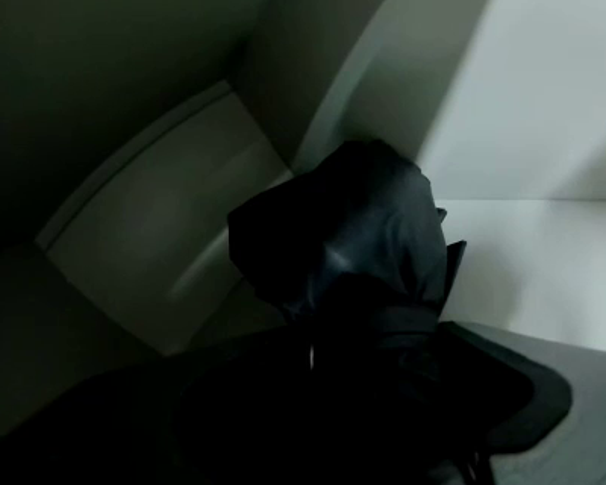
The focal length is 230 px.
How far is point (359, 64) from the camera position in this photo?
0.125 meters

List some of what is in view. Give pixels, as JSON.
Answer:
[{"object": "umbrella", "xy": [344, 231]}]

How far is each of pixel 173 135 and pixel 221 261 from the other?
0.161 metres

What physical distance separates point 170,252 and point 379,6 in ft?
0.999

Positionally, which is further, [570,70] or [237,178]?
[237,178]

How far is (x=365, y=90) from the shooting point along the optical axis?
13.9 centimetres

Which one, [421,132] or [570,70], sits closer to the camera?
[570,70]

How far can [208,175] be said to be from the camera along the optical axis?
0.279 m

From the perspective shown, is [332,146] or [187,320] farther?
[187,320]

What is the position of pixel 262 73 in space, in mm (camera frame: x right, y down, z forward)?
(-51, -168, 204)

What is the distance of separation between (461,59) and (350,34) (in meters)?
0.075

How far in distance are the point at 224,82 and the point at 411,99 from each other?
9.87 inches

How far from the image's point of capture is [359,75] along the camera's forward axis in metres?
0.132

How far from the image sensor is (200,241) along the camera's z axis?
28.7cm

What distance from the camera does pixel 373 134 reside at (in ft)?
0.546

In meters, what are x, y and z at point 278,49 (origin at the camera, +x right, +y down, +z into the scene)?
(-0.033, -0.166, 0.166)

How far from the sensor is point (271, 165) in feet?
1.020

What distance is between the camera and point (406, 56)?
0.099m
